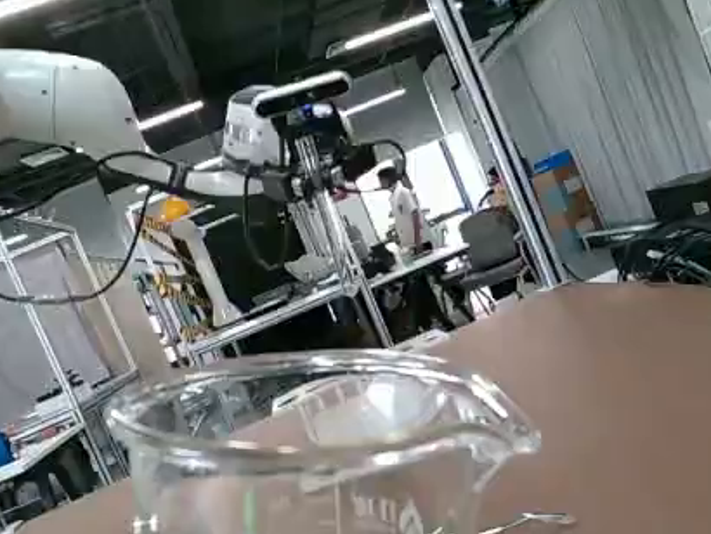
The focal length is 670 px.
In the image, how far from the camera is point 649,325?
0.813 metres

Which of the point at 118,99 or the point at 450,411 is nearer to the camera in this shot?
the point at 450,411

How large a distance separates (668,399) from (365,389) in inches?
20.27

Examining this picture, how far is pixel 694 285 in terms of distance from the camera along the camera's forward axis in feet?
3.006

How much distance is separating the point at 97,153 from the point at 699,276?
784 mm

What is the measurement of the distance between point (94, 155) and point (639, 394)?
0.585 metres

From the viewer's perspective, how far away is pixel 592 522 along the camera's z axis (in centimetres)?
43.2

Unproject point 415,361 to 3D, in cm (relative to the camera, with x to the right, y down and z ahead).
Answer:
(1.3, 2.1, 14.5)

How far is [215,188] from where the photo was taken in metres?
0.769

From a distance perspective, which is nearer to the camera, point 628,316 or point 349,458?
point 349,458

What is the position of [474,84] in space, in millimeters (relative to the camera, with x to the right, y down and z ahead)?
(228, -350, 1299)

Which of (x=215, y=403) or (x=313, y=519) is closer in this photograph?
(x=313, y=519)

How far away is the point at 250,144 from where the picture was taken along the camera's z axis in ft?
2.501

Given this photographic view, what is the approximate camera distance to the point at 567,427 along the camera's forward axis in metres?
0.605

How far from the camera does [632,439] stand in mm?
528

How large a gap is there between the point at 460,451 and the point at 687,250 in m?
0.985

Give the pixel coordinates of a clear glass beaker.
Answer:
[325,526]

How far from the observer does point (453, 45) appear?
4.269 ft
